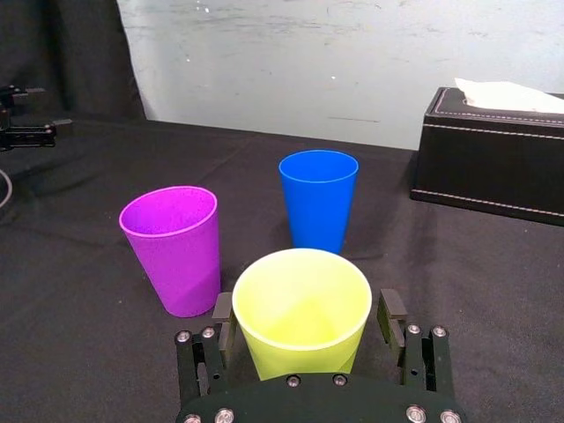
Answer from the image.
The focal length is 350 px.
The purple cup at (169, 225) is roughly 2.1 inches across.
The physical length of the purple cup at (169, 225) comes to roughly 3.6 inches.
